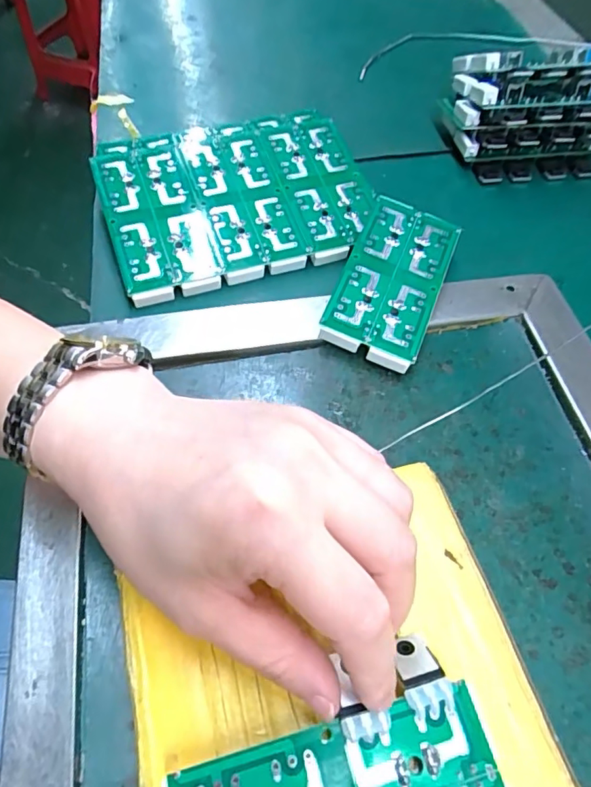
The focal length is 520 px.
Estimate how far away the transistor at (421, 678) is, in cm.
18.1
